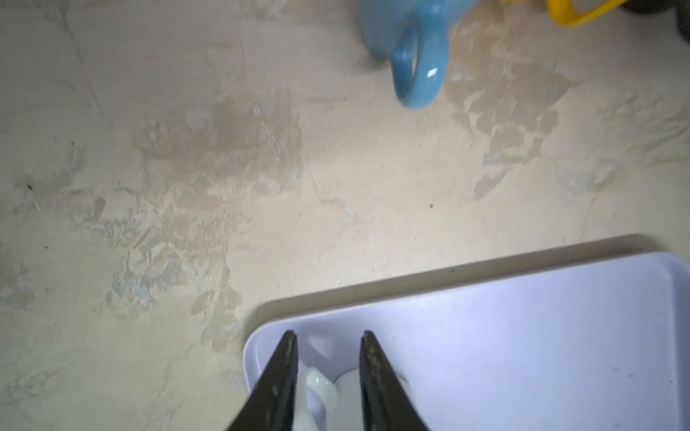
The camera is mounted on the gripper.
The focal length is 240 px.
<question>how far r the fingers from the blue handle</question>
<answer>approx. 133 mm</answer>
